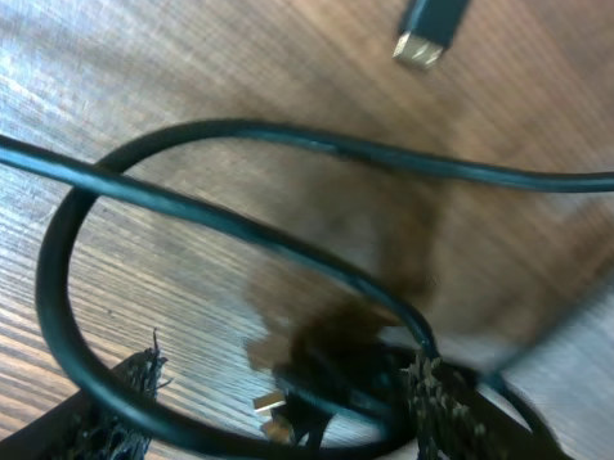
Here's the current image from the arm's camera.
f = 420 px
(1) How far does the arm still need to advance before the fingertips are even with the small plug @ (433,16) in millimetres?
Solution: 59 mm
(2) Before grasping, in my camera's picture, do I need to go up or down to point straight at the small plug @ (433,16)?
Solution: up
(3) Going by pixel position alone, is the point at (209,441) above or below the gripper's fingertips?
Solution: below
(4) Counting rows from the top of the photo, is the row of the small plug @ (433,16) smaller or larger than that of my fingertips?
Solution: smaller
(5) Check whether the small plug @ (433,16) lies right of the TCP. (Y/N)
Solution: Y
